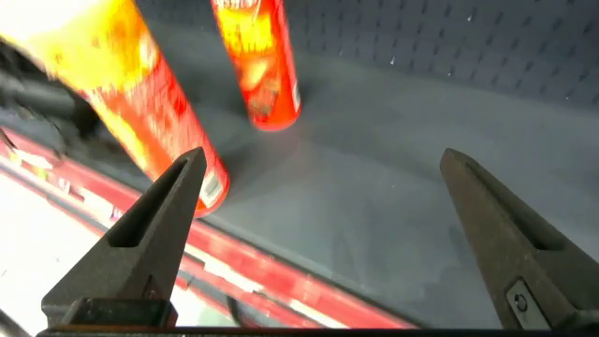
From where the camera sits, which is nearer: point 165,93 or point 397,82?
point 165,93

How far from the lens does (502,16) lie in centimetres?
35.8

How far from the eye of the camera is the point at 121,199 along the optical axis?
340 mm

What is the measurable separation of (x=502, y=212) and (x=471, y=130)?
0.31 metres

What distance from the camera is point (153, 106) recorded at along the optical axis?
0.22 meters

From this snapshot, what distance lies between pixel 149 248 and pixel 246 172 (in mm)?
262

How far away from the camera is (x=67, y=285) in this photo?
0.07m

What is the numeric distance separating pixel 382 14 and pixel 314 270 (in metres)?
0.34

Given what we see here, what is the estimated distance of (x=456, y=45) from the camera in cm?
39.8

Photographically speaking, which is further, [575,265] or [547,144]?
[547,144]

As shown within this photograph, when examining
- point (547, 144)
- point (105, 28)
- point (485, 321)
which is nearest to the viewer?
point (105, 28)

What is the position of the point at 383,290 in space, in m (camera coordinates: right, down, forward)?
(0.070, 0.104, 0.260)

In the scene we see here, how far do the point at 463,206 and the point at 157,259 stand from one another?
9.9cm

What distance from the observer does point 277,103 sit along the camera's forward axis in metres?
0.34

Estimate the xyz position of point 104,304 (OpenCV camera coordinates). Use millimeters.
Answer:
(-39, 27, 60)

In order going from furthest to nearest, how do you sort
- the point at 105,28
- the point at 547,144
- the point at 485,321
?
1. the point at 547,144
2. the point at 485,321
3. the point at 105,28

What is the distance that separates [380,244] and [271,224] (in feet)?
0.34

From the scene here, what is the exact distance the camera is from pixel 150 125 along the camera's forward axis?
0.23 metres

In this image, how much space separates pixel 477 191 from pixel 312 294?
0.20m

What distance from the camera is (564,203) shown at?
296 millimetres

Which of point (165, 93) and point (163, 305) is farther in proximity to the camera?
point (165, 93)

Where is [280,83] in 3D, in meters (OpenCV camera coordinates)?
(-0.023, -0.090, 0.323)

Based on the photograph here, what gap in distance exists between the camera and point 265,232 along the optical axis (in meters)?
0.30
